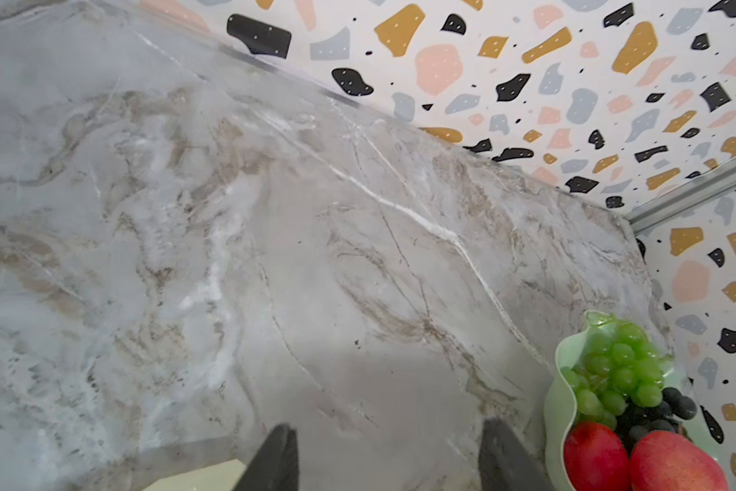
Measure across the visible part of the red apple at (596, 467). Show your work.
Real size ≈ 4.9 cm
Endpoints: (569, 479), (627, 455)
Size in the image = sqrt((627 - 569)^2 + (479 - 455)^2) = 63 px
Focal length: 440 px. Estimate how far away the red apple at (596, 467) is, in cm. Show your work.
Distance from the camera = focal length * real size / size in the image = 440 * 4.9 / 63 = 34.2 cm
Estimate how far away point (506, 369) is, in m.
0.402
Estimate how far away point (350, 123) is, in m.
0.425
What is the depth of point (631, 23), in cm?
42.9
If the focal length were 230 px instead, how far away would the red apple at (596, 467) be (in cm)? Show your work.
Distance from the camera = focal length * real size / size in the image = 230 * 4.9 / 63 = 17.9 cm
